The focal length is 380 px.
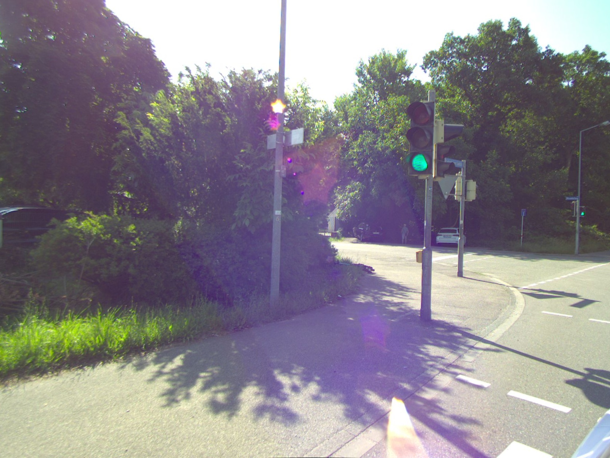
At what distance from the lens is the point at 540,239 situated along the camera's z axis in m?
28.1

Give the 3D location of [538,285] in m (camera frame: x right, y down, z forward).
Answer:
(6.08, 1.42, 9.69)

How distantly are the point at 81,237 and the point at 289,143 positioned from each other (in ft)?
12.1

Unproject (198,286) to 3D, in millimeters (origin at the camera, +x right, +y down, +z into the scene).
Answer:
(-1935, 1006, 6935)

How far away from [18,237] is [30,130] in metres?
3.75

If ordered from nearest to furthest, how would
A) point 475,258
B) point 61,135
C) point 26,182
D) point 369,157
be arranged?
1. point 61,135
2. point 26,182
3. point 475,258
4. point 369,157

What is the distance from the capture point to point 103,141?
11.5 meters

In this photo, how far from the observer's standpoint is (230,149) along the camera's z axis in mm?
7397

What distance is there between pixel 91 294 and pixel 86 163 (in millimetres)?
5754

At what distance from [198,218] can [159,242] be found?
139 centimetres

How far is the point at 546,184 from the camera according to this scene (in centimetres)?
3341

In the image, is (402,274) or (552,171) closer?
(402,274)

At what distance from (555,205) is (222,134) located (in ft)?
117

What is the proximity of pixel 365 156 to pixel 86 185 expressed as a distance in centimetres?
2330

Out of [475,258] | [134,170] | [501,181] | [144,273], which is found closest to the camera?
[144,273]

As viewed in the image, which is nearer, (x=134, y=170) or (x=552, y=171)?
(x=134, y=170)

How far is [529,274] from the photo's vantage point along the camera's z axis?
11.9 metres

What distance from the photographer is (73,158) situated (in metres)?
12.3

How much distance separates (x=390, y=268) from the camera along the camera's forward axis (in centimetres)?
1305

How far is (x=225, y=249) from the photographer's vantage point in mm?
7028

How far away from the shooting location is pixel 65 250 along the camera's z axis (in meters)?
6.30

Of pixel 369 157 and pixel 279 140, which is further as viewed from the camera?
pixel 369 157

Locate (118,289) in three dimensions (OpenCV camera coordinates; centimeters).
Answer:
(-336, 105, 693)
